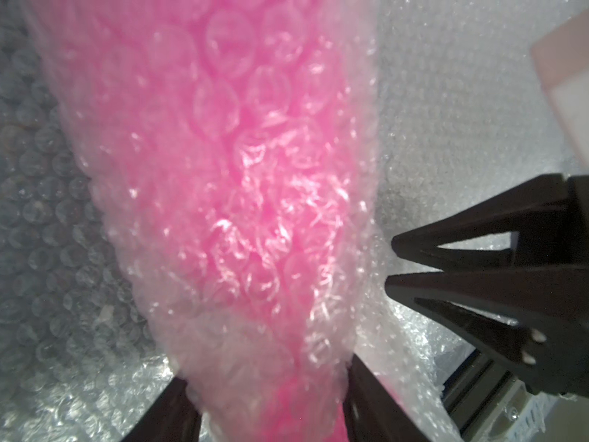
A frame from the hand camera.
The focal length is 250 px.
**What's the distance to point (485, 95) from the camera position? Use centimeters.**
Looks like 21.8 centimeters.

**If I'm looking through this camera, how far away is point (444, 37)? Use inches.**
7.5 inches or so.

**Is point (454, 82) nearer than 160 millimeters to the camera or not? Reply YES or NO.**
NO.

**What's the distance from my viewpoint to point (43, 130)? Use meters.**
Roughly 0.092 meters.

